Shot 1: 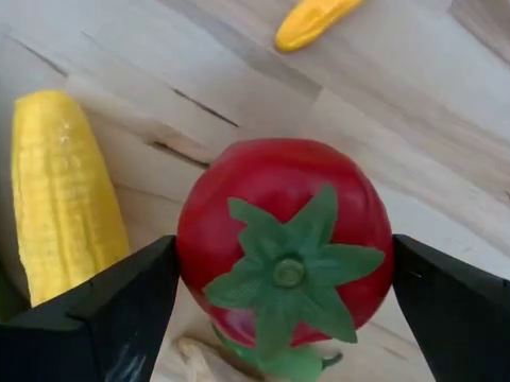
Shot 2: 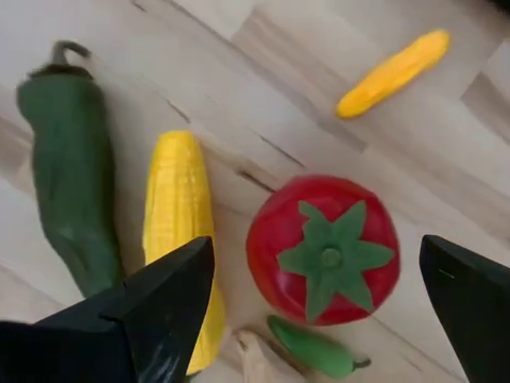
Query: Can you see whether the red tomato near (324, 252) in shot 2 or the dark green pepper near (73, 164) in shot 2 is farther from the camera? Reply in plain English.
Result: The dark green pepper is the farther one.
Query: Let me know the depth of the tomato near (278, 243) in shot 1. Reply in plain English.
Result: Somewhere near 3.3 inches.
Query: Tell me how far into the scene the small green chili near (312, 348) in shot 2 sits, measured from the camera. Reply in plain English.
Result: About 7.4 inches from the camera.
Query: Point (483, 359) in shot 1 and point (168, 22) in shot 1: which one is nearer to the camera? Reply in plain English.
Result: Should be point (483, 359) in shot 1.
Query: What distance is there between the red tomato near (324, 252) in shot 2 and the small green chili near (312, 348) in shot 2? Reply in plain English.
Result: My estimate is 3.4 inches.
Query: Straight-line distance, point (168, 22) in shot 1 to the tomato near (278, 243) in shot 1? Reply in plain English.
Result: approx 3.7 inches
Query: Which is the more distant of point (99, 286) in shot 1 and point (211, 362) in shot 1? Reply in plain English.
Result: It's point (211, 362) in shot 1.
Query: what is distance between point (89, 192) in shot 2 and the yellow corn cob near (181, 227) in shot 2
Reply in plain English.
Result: Best guess: 1.9 inches.
